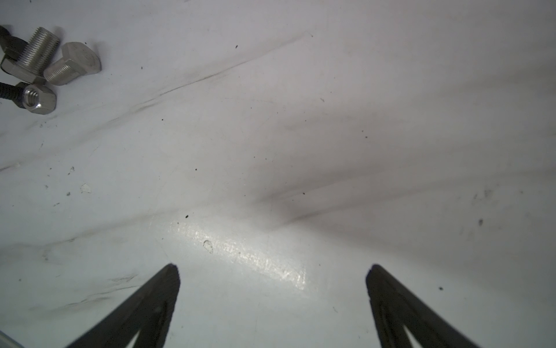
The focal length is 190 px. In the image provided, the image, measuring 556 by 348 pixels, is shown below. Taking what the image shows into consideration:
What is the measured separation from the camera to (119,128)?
181mm

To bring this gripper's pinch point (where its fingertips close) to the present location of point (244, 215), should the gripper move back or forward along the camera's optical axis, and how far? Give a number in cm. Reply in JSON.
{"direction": "forward", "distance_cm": 6.4}

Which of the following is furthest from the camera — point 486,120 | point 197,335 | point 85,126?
point 85,126

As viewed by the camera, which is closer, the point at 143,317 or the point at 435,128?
the point at 143,317

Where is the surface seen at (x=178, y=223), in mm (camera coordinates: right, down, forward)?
(-82, 48, 170)

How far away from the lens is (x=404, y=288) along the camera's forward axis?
7.5 cm

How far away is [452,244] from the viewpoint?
0.131 meters

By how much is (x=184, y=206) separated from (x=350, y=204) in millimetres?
137

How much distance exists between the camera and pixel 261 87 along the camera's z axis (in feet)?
0.509

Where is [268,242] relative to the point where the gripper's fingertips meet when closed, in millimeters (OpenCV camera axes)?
(-2, 8, 61)

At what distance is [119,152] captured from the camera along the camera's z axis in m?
0.181

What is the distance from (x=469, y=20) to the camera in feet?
0.421

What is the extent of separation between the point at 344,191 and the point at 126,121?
0.200 metres

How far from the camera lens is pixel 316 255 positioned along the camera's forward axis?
148mm

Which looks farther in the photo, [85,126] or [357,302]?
[85,126]

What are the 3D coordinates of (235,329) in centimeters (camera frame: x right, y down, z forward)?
(-3.0, 12.8, 16.1)

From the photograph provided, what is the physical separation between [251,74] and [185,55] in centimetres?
6.2

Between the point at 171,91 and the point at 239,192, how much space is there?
102mm

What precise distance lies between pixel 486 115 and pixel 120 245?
305 mm

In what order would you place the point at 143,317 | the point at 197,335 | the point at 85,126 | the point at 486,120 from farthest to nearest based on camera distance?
1. the point at 85,126
2. the point at 197,335
3. the point at 486,120
4. the point at 143,317

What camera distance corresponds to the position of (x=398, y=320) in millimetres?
76

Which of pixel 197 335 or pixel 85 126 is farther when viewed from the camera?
pixel 85 126

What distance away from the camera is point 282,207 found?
0.153 metres

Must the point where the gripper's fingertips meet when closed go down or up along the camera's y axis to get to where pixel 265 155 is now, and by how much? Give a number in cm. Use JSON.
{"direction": "up", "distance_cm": 5.7}

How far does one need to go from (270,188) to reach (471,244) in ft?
0.459

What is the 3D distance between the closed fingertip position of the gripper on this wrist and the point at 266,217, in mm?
62

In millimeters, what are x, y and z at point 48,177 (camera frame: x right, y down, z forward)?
(-229, 13, 198)
